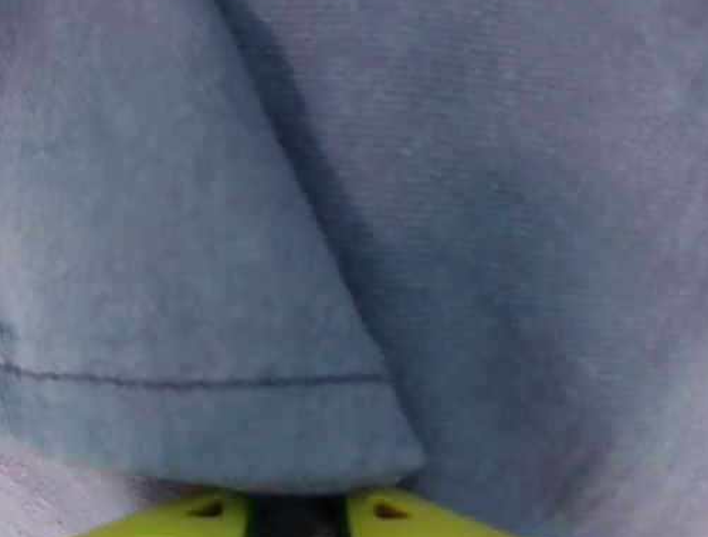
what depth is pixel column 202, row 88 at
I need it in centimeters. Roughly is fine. 8 cm.
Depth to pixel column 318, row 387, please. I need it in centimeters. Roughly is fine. 8 cm.
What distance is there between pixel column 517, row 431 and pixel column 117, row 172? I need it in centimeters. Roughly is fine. 7 cm.
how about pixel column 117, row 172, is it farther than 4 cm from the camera Yes.
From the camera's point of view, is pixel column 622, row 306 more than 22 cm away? No.
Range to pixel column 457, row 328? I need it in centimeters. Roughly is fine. 9 cm.
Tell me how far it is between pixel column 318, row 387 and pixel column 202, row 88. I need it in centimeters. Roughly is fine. 4 cm.
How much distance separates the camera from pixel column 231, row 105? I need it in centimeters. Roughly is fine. 8 cm.
